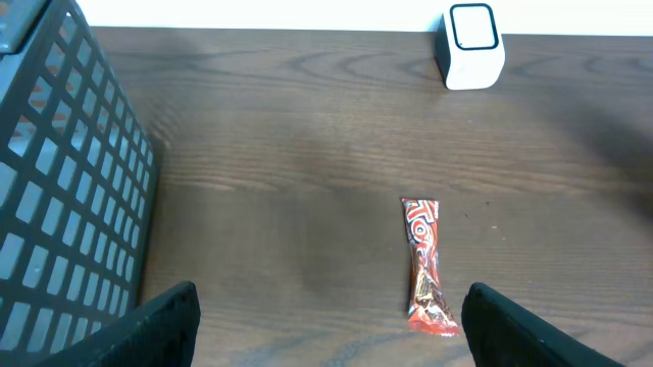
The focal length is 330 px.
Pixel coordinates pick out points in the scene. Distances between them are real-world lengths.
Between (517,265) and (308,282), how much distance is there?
262 mm

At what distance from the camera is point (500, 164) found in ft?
1.59

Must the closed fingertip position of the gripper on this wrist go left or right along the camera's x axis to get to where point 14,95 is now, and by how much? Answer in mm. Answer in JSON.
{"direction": "left", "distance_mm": 195}

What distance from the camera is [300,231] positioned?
0.43m

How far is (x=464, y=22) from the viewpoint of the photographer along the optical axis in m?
0.52

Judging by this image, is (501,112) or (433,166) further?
(501,112)

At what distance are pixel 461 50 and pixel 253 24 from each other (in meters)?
0.38

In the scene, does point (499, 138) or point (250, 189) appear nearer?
point (250, 189)

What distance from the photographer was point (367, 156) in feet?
1.60

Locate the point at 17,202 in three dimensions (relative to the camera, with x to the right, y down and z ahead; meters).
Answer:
(-0.196, 0.011, 0.207)

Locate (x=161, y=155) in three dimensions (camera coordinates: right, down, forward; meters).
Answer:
(-0.245, -0.042, 0.483)

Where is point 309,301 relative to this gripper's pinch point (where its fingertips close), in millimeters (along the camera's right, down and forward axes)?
(-22, 103, 292)

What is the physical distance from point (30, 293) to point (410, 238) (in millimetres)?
357

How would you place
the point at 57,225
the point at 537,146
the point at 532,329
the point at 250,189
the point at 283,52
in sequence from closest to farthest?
the point at 532,329 → the point at 57,225 → the point at 250,189 → the point at 537,146 → the point at 283,52

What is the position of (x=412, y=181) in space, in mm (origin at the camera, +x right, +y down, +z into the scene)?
(118, -3, 468)

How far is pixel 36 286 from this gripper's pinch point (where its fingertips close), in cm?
23.7

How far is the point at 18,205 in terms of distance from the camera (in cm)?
20.8

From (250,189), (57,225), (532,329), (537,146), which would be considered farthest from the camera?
(537,146)

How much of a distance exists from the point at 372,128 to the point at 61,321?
42.3 cm

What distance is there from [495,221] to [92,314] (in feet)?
1.51

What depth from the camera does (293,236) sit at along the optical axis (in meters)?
0.43

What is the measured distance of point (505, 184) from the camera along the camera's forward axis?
469mm

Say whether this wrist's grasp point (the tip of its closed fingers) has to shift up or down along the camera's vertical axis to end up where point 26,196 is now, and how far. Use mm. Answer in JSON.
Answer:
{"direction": "up", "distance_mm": 26}

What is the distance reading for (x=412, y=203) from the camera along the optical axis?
0.43 metres

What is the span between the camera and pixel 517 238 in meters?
0.43

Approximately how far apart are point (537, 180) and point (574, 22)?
1.210 feet

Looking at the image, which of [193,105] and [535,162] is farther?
[193,105]
